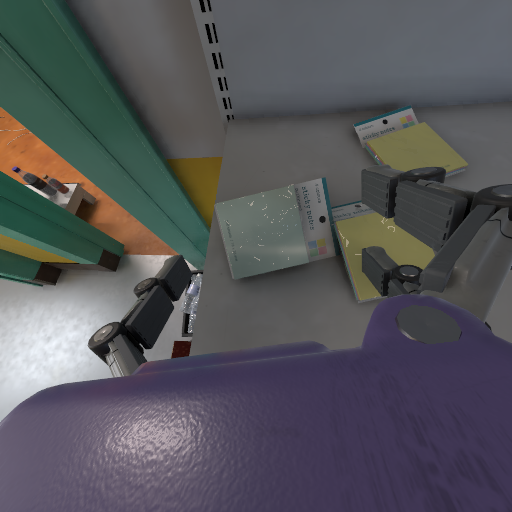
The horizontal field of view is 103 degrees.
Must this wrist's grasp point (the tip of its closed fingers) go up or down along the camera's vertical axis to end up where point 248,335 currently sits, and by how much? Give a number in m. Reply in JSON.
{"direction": "down", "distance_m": 0.081}

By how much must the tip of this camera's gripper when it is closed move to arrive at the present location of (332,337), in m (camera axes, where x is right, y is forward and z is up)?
(0.060, 0.033, -0.079)

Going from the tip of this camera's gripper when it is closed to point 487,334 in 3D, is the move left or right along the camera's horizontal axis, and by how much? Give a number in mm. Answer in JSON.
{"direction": "right", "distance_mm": 23}

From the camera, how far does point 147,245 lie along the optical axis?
161.1 centimetres

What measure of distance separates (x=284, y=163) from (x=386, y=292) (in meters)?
0.202

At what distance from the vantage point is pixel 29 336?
143.2 cm

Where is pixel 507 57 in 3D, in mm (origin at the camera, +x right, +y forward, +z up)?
(277, 222, 219)

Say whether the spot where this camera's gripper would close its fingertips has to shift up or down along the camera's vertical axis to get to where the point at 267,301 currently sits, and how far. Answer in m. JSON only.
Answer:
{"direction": "down", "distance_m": 0.051}

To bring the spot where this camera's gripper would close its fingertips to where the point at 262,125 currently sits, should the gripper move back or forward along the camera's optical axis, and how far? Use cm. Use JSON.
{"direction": "forward", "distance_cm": 14.6}

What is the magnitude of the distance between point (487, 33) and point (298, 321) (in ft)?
1.150

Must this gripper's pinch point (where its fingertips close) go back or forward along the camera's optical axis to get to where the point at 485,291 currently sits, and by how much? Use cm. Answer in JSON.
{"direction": "back", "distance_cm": 10.7}

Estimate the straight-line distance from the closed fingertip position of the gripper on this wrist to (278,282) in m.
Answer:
0.067

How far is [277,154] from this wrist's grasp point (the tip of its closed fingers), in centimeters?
17.9

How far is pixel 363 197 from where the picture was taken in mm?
122

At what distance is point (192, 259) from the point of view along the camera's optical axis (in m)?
1.203

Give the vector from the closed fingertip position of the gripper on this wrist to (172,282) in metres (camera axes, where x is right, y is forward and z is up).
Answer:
(-0.064, -0.013, -0.024)

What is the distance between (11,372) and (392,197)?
226.9 cm

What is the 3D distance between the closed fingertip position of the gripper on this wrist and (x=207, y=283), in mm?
95

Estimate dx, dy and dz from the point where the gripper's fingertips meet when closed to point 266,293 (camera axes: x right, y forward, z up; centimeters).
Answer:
(0.2, 5.4, -4.4)

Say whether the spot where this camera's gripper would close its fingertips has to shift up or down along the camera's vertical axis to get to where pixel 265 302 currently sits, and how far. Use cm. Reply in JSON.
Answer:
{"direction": "down", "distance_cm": 5.2}
